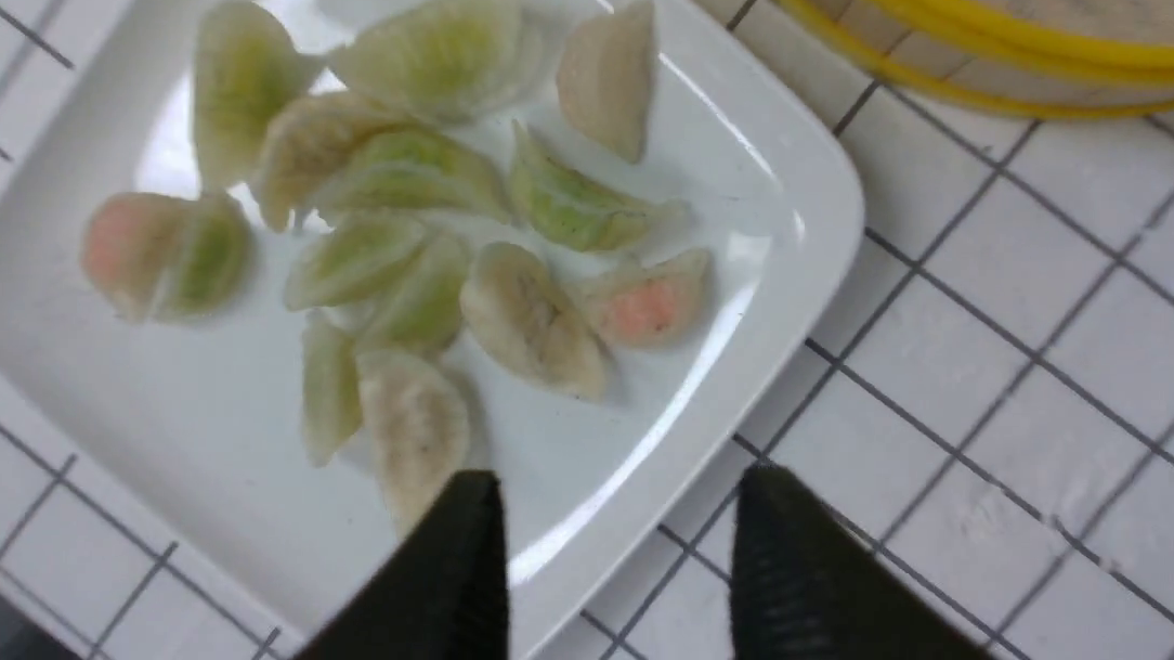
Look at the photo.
the dumpling at pixel (525,322) measured length: 2.3 inches
the dumpling at pixel (525,322) breadth: 1.3 inches
